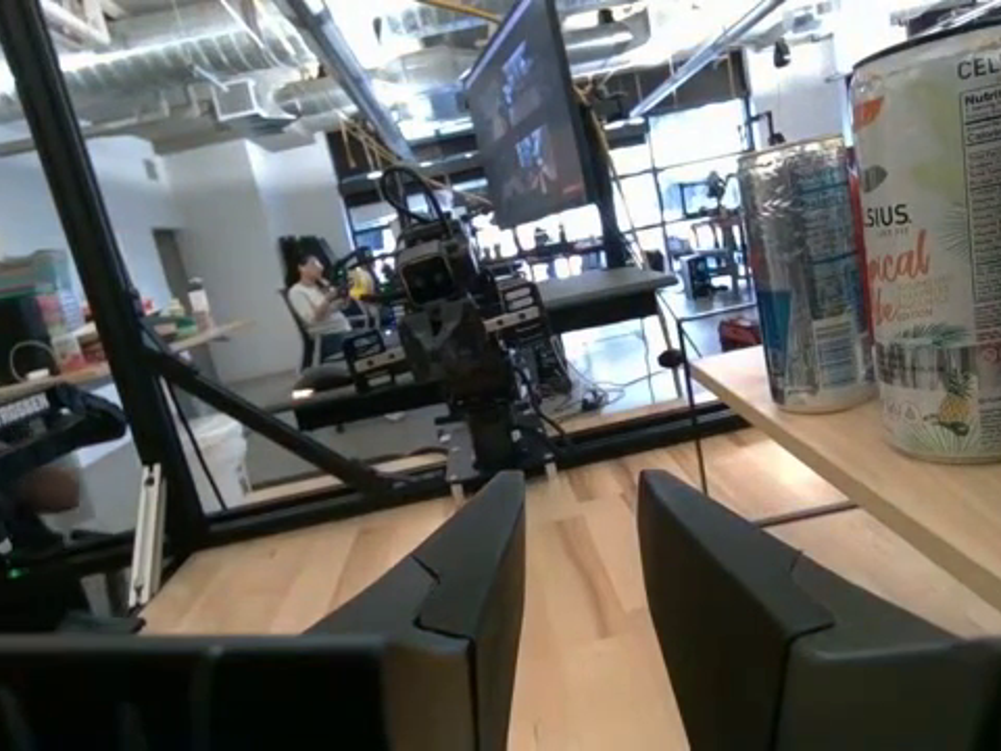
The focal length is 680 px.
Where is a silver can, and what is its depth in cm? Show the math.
Position in the image: (806, 251)
Endpoints: (792, 145), (822, 412)
Span in the image = sqrt((822 - 792)**2 + (412 - 145)**2) = 269 px
Actual span ~ 13.4 cm
Distance = focal length * actual span / span in the image = 680 * 13.4 / 269 = 33.9 cm
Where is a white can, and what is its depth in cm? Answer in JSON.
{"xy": [939, 90], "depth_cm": 22.5}
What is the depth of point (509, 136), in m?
1.379
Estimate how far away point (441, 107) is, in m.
4.675
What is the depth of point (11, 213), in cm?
379.1
